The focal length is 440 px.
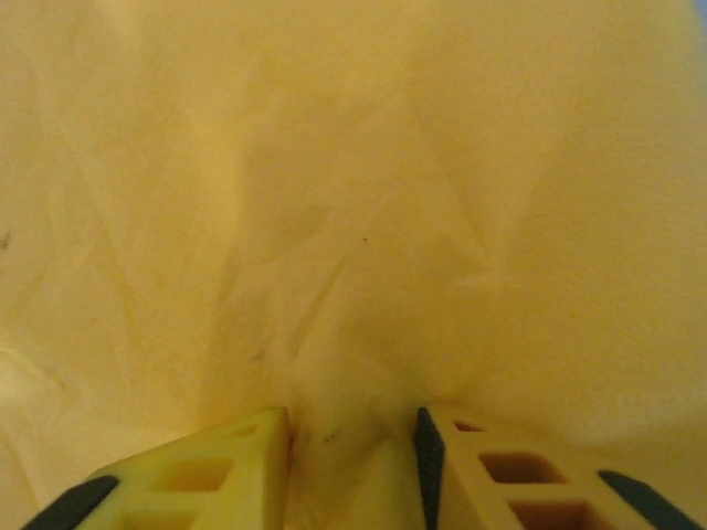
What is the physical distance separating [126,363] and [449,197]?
0.07 m

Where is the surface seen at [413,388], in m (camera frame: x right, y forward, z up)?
(0.012, 0.082, -0.023)

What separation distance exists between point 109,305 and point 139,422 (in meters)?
0.02

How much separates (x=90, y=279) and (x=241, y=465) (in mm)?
47

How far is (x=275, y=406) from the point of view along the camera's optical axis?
0.09m

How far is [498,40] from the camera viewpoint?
78 mm

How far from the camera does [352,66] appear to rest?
80 mm

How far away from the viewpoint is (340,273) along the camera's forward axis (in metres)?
0.08

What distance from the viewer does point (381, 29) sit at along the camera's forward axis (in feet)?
0.26

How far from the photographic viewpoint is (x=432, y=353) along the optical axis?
8.1cm

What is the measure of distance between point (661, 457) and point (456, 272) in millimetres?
46

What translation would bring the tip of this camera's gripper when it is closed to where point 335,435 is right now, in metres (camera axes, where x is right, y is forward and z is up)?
(-0.004, -0.012, 0.003)

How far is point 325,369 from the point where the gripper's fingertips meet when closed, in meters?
0.02

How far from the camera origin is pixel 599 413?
0.08m

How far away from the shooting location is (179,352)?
0.08 m

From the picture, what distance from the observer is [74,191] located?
8.2cm

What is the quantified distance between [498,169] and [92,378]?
88 mm

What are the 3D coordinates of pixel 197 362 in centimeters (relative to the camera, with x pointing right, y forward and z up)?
(-2.9, 8.4, -1.9)

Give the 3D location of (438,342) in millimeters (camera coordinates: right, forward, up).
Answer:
(17, 81, -14)

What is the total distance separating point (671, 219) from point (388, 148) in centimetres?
5.2

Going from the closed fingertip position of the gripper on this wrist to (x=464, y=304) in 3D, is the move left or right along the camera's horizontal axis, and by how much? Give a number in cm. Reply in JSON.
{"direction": "right", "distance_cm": 2.0}
